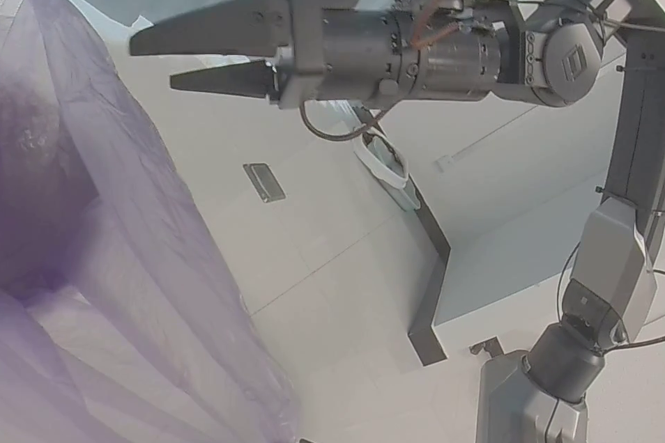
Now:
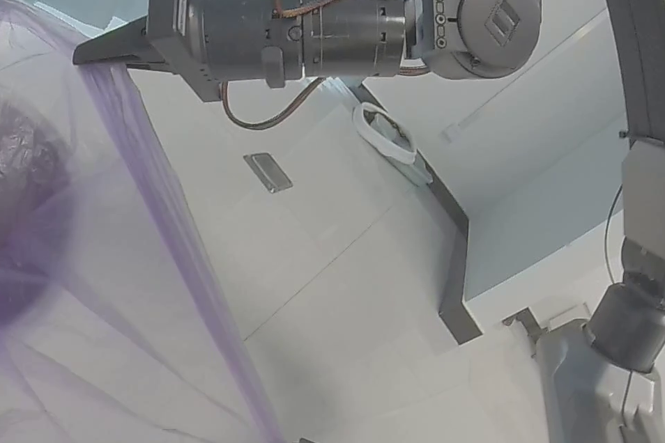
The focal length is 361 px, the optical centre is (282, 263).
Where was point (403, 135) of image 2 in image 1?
[398, 160]
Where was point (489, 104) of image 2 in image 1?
[484, 140]
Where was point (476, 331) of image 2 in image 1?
[441, 355]
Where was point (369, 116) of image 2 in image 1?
[367, 138]
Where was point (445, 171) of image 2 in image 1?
[433, 199]
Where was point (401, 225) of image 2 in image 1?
[384, 246]
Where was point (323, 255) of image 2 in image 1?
[305, 266]
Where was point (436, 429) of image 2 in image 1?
[391, 440]
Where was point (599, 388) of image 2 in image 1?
[527, 410]
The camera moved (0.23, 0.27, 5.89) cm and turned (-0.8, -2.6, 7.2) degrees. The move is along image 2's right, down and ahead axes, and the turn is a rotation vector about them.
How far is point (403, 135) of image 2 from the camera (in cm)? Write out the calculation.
In image 1: (398, 160)
Lens distortion: too large to triangulate
Depth: about 186.5 cm
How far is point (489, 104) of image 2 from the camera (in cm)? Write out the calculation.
In image 1: (484, 140)
Lens distortion: too large to triangulate
Depth: about 165.3 cm
